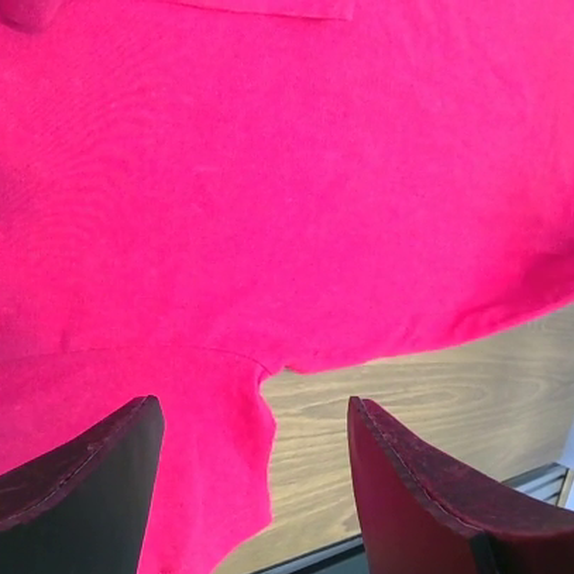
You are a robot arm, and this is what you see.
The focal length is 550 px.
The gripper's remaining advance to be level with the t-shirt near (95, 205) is 0.089m.
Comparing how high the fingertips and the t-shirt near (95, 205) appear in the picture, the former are lower.
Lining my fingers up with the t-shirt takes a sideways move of 0.061m to the left.
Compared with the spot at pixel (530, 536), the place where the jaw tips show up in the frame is higher.
